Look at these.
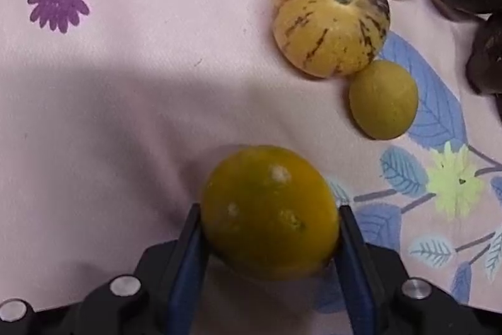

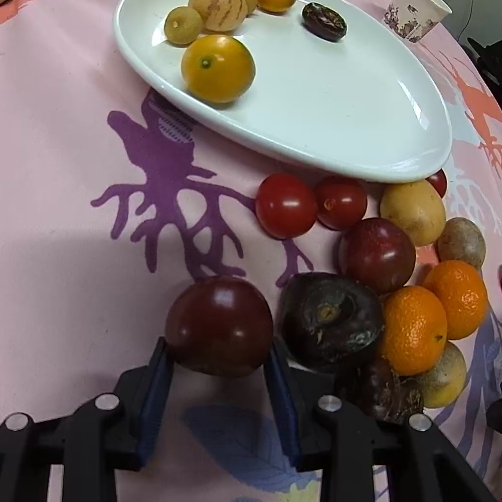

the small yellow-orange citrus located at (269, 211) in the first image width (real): 3.7 centimetres
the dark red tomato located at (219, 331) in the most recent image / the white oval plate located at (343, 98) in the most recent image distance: 18.8 centimetres
